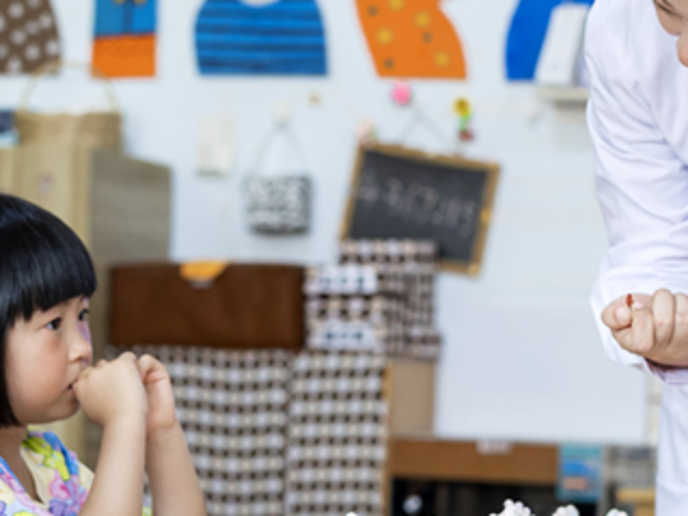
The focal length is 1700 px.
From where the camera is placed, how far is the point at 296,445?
363cm

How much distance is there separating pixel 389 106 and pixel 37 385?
2.15 meters

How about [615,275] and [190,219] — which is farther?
[190,219]

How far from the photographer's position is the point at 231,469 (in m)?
3.65

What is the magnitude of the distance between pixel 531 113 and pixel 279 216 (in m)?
0.62

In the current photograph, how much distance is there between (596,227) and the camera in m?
3.88

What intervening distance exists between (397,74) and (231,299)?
27.7 inches

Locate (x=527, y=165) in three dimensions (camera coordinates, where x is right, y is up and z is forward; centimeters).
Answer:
(41, 21, 392)

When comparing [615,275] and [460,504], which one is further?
[460,504]

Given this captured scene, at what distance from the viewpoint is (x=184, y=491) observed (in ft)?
6.75

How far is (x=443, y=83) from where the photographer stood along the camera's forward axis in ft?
13.0

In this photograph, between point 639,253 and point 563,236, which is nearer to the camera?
point 639,253

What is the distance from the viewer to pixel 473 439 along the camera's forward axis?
3.55 metres

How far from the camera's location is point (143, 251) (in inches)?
155

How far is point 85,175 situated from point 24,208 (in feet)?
5.41

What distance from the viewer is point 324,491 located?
3.59m

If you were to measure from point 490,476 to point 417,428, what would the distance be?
33 cm

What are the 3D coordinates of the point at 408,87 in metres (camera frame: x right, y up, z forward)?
(0.15, 0.39, 3.97)

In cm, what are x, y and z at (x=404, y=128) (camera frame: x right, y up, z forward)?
(14, 30, 397)

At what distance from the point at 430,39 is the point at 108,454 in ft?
7.32

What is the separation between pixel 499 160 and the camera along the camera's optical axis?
12.9 feet
